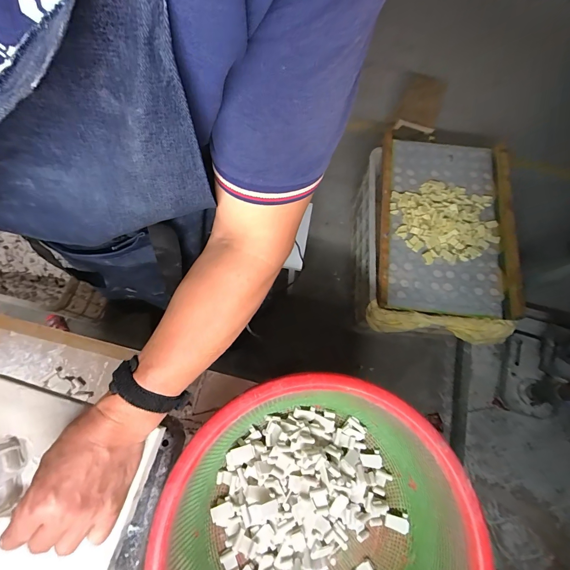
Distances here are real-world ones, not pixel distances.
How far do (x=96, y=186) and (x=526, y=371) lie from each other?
52.16 inches

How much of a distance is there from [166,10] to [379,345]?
1287 mm

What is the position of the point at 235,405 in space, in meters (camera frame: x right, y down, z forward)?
(-0.070, 0.170, 0.443)

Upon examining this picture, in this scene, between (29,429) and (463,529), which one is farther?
(463,529)

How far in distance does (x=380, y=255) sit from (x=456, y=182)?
1.295ft

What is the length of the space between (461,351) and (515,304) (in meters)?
0.291

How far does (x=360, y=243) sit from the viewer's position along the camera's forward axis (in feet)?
3.918

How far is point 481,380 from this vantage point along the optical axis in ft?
3.865

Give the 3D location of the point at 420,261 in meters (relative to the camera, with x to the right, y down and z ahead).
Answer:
(0.420, -0.072, 0.978)

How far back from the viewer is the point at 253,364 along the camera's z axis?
146.0 cm

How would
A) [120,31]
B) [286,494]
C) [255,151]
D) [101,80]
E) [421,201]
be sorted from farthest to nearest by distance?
[421,201] → [286,494] → [255,151] → [101,80] → [120,31]

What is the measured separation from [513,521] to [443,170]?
1190mm

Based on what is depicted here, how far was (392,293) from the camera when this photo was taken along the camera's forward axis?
952 millimetres

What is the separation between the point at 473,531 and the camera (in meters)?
0.417

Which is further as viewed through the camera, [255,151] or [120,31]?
[255,151]

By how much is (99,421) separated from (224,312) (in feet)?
0.509

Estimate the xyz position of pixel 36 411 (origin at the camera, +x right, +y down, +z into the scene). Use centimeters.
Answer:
(-27.5, 14.0, 34.8)

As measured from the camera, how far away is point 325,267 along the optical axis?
53.29 inches

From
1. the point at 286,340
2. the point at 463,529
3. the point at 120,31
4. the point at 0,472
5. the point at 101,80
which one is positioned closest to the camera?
the point at 120,31

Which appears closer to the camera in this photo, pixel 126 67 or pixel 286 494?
pixel 126 67

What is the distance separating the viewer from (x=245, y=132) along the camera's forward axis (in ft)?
0.697

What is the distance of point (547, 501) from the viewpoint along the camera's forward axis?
996 mm

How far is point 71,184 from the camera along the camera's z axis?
0.240 metres
